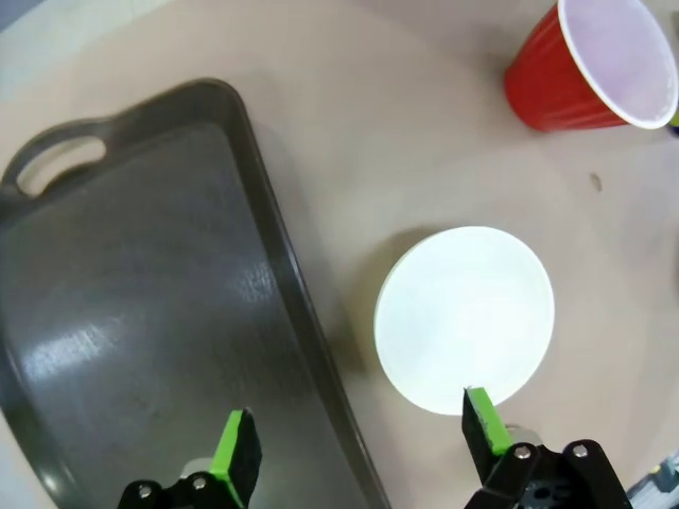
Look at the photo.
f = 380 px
the spot at (209, 487) distance from lens (inches)	3.5
estimated 3D distance, the spot at (615, 174) to the spot at (438, 86) (inches)	7.9
the spot at (621, 353) distance from the spot at (342, 327) (inches)	11.9
